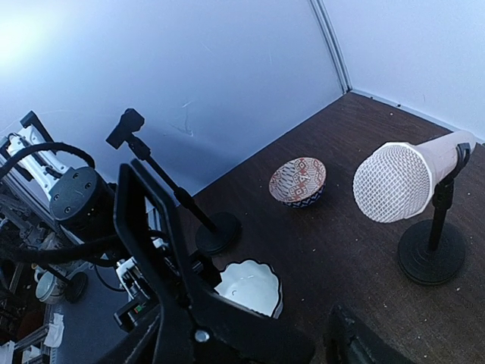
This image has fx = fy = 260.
1. On a centred gripper, which side is a bumper pad against the mounted microphone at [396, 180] least needed, right or left?
left
2. Which side of the mounted microphone do I nudge, left or right, so it ends up farther from the middle of the image?
left
